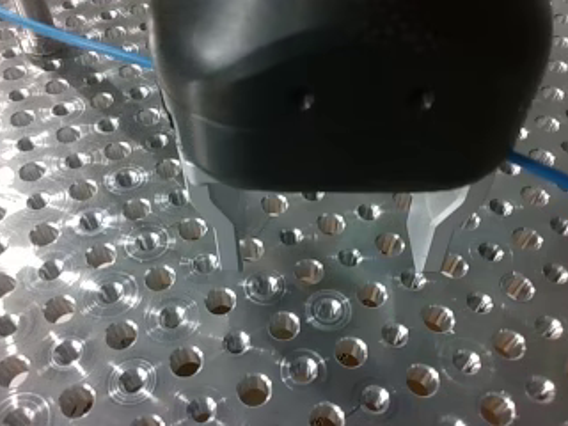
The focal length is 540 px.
Which has the larger depth value, point (86, 247) or point (323, 394)?
=> point (86, 247)
What's the spatial distance between point (316, 265) and point (86, 247), in cm? Just the number.
=> 7.1
Point (441, 354) — depth, in cm? Just the number.
=> 14.8
How far does the camera sit from point (512, 291), in cm? Just the number.
=> 16.2
How far from the camera would you say point (316, 265) is, in cm? Just the number.
=> 16.6
Quick one: depth of point (455, 299), in cm? Just the number.
=> 16.0
Tell me how far into the scene point (212, 320) sits, measured from the camera. Give it in cm. Just the number.
=> 15.3
